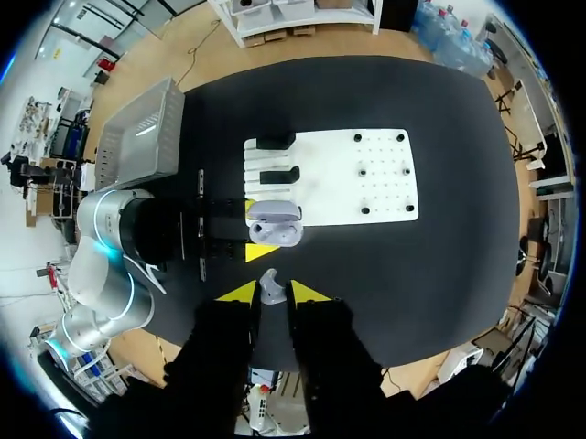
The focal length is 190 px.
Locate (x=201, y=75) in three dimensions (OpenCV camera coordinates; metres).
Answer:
(-0.686, -1.195, 1.254)

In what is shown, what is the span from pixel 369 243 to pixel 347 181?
0.351 ft

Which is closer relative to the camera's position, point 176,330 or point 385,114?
point 385,114

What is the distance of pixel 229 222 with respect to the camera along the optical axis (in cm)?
34.4

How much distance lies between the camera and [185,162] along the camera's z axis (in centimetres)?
37.0

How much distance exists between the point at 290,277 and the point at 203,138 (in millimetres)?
323

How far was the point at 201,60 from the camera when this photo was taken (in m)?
1.263

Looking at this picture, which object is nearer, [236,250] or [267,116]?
[236,250]

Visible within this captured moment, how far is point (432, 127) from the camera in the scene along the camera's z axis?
254mm

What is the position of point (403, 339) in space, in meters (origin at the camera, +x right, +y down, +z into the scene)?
(0.244, 0.253, 0.267)

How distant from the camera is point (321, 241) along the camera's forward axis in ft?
1.009

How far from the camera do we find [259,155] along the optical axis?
0.324 m

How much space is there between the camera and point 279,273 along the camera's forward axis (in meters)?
0.324

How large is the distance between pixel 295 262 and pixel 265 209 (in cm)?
17.7

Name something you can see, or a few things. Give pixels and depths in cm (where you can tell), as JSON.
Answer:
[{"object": "small pale earbud", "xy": [272, 288]}, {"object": "case", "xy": [273, 228], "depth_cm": 17.8}]

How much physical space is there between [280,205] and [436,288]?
1.112 ft

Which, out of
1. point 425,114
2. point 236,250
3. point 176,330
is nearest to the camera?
point 236,250

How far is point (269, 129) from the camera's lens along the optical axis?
32.7 cm
